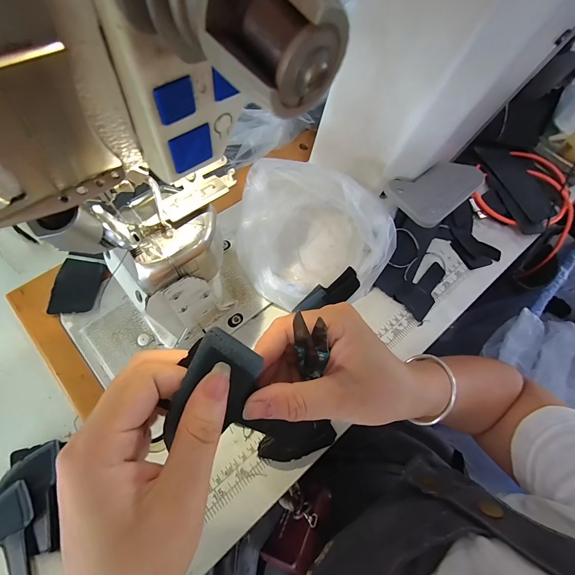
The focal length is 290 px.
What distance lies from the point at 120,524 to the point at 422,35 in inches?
13.54

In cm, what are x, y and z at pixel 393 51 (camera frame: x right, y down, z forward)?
(8.9, -19.8, 24.3)

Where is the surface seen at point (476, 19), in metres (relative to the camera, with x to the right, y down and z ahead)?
(0.125, -0.177, 0.192)

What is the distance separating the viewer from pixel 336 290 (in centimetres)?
34.5

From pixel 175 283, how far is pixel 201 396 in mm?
82

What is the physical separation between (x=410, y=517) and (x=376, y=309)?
0.203 m

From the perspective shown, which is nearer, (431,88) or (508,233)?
(431,88)

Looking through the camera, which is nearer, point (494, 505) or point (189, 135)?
point (189, 135)

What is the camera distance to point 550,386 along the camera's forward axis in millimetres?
506

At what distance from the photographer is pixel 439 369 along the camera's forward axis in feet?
0.784

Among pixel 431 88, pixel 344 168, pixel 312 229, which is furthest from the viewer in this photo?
pixel 312 229

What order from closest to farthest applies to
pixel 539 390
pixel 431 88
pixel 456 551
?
pixel 456 551 < pixel 431 88 < pixel 539 390

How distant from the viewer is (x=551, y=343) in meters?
0.512

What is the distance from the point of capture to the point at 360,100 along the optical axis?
11.41 inches

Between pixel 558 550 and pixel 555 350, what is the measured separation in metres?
0.447

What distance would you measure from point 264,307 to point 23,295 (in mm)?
264

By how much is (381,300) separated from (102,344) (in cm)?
32.3

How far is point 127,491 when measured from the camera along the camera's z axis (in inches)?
4.49

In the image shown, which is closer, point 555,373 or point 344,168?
point 344,168

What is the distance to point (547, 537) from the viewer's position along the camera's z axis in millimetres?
184

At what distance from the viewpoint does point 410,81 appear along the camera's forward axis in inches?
9.71

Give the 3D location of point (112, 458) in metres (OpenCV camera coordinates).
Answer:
(-0.070, 0.068, 0.116)

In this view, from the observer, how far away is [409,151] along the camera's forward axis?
0.292 metres
